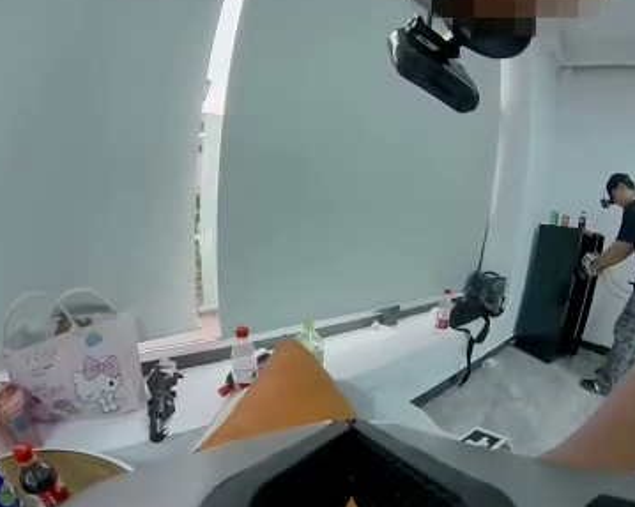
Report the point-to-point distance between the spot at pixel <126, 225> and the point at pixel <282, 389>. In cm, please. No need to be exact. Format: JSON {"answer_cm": 60}
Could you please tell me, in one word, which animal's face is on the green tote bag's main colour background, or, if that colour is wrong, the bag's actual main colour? Pink.
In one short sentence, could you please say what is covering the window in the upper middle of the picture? It is a pale grey roller blind.
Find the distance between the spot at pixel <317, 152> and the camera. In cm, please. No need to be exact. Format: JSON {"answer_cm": 87}
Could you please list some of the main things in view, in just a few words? Tote bag, bottles, window blinds, black cabinet, person.
